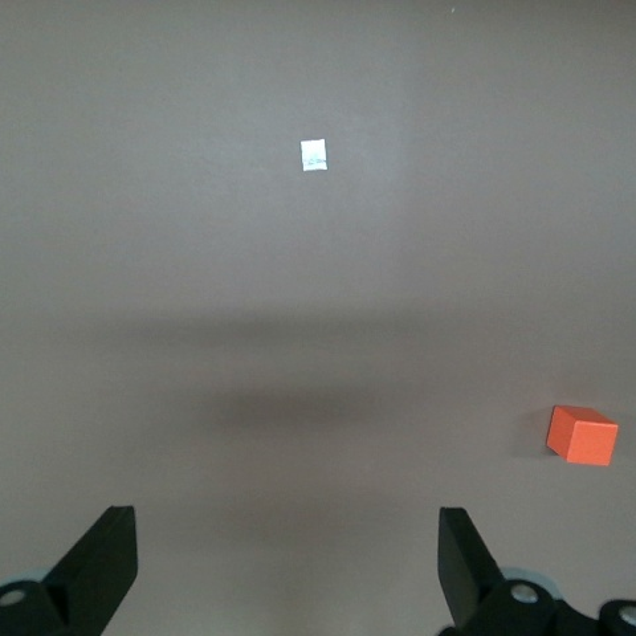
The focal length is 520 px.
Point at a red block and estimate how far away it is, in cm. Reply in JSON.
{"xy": [581, 436], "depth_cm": 55.3}
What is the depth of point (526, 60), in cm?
51.6
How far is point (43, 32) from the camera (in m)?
0.48
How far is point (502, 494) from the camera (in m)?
0.61
